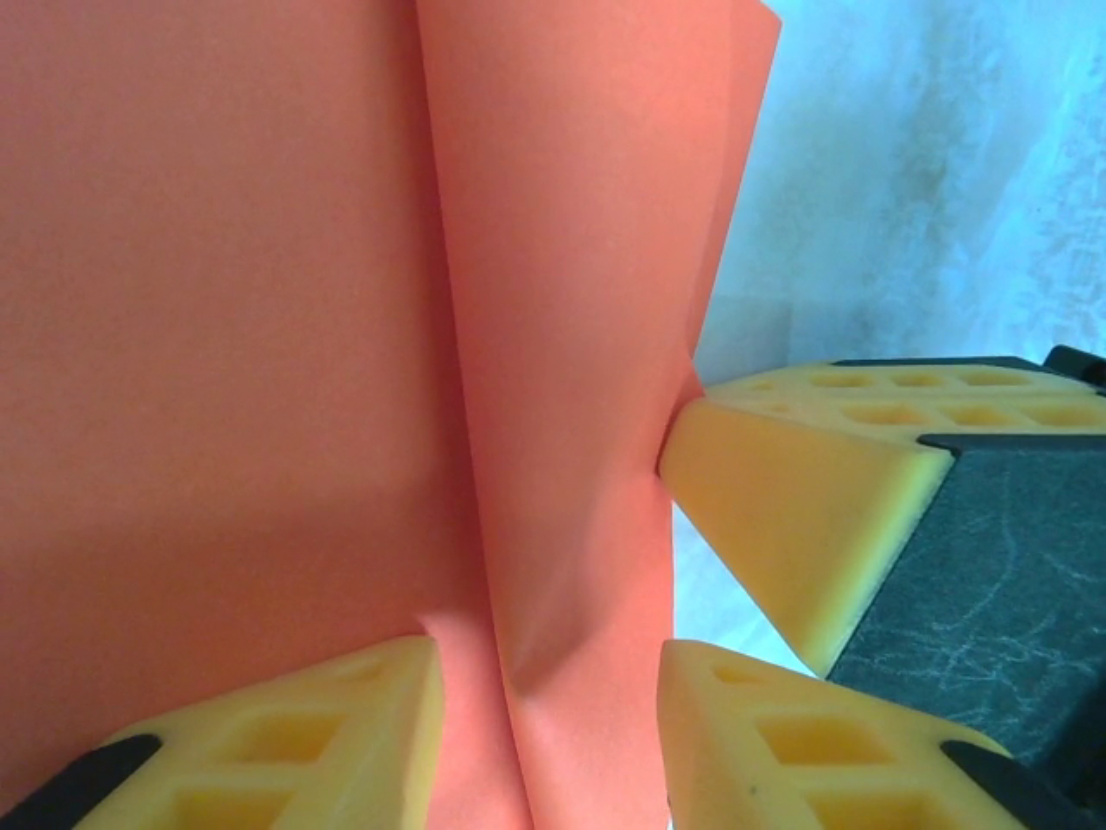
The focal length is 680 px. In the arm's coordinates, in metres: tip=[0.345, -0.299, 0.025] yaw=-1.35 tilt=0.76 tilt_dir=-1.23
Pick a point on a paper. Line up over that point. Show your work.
Paper: at (227, 344)
Spot straight below the gripper: (525, 652)
Error right in the picture ≈ -0.031 m
Error up in the picture ≈ 0.049 m
Picture right, in the arm's axes = (cos(yaw), sin(yaw)) = (cos(-1.35), sin(-1.35)) = (0.219, -0.976)
Picture up, in the arm's axes = (-sin(yaw), cos(yaw)) = (0.976, 0.219)
Move = error right × picture right + error up × picture up = -0.031 × (0.219, -0.976) + 0.049 × (0.976, 0.219) = (0.041, 0.041) m
New position = tip + move = (0.345, -0.299) + (0.041, 0.041) = (0.386, -0.258) m
Length of the move = √(0.041² + 0.041²) = 0.058 m
Lined up before moving (within 0.02 m)? 0.058 ≥ 0.02, so no
